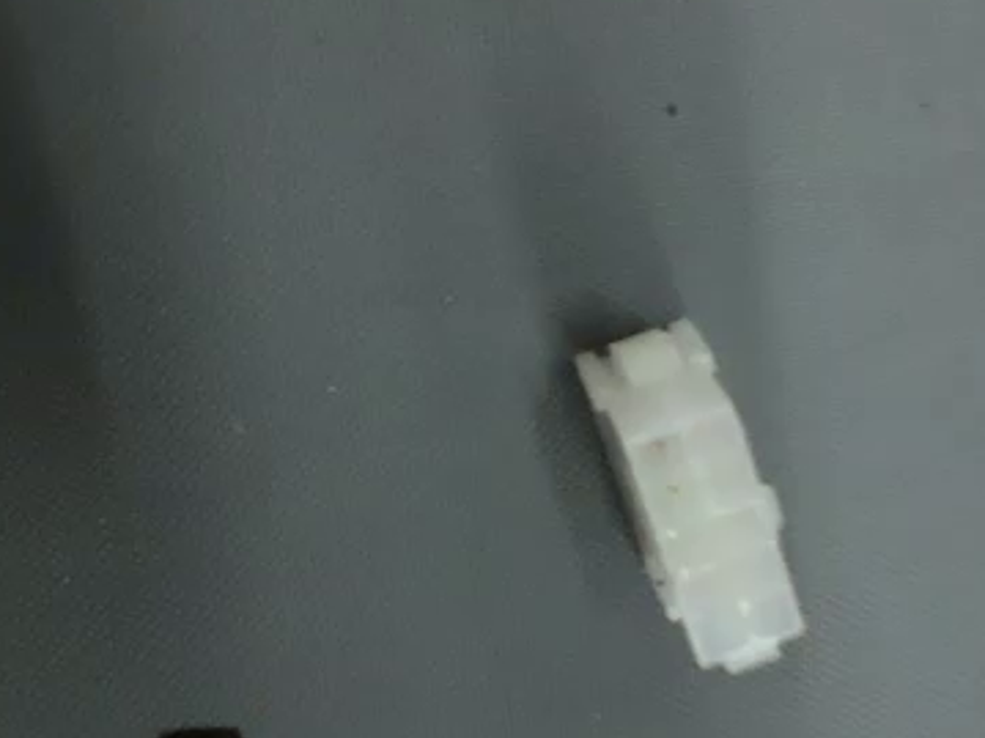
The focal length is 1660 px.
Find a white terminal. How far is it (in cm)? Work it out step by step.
Position in the image: (690, 500)
Edges: (640, 332), (758, 665)
Size in pixels = sqrt((758 - 640)**2 + (665 - 332)**2) = 353 px
True size ~ 3.0 cm
Depth = focal length * true size / size in pixels = 1660 * 3.0 / 353 = 14.1 cm
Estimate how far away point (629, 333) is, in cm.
15.7
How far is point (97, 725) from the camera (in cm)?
16.1
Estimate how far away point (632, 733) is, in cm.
16.8
